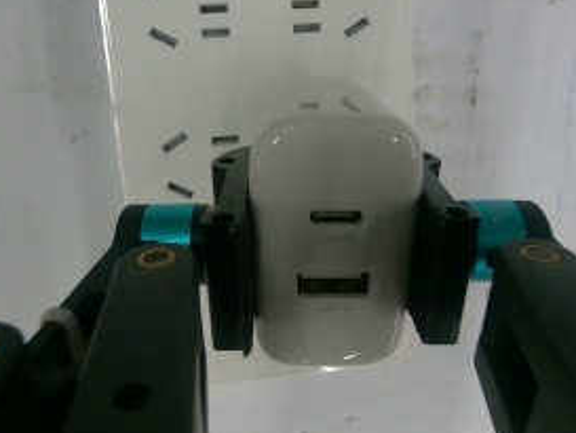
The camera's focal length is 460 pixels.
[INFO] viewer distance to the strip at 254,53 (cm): 12.7
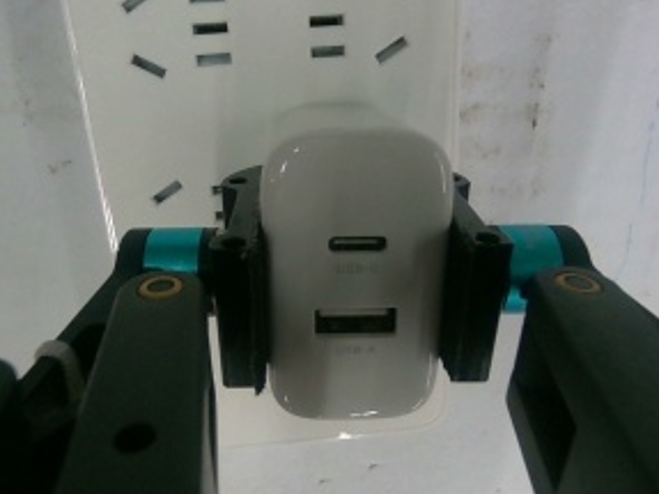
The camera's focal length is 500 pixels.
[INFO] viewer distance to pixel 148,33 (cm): 10.4
